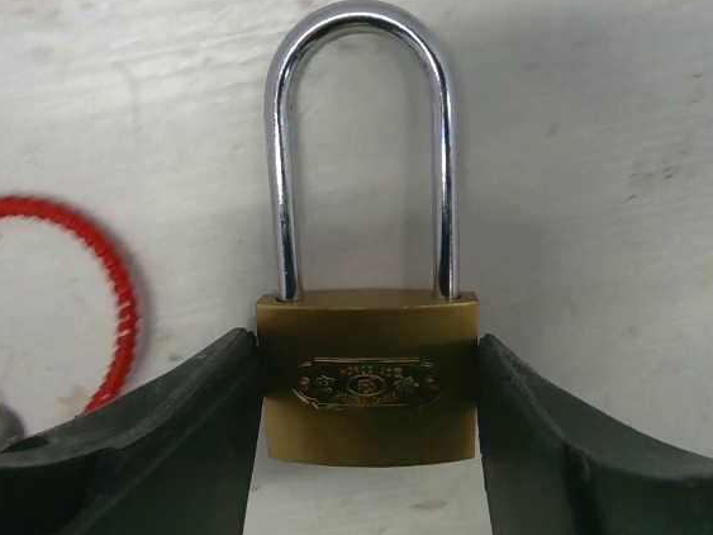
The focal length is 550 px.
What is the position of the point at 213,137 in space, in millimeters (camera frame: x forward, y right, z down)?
(139, -35, -32)

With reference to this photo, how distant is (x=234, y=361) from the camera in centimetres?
11.9

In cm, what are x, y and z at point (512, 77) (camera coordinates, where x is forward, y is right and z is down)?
(13.4, 3.8, -4.7)

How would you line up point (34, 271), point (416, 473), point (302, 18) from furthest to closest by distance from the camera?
point (416, 473)
point (34, 271)
point (302, 18)

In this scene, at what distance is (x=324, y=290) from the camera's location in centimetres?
15.1

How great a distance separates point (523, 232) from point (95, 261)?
0.378ft

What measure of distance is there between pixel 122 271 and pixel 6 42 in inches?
2.33

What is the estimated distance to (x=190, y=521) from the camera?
0.092 meters

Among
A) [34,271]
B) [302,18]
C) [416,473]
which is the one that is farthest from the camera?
[416,473]

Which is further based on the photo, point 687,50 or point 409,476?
point 409,476

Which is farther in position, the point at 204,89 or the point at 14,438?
the point at 14,438

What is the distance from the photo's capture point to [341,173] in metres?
0.142

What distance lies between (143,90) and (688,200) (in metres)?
0.143

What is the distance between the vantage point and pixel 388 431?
0.456ft

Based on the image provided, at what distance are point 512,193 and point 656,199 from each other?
3.9cm

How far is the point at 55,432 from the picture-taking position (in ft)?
0.270

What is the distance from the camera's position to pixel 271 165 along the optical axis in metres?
0.137

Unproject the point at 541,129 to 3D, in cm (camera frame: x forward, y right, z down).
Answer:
(13.7, 4.7, -3.5)

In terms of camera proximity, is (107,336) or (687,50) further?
(107,336)

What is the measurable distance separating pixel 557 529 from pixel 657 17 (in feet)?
0.397

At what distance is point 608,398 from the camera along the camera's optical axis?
162mm

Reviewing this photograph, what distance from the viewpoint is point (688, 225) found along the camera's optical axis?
0.474 ft

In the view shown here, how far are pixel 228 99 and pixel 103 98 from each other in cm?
3.0
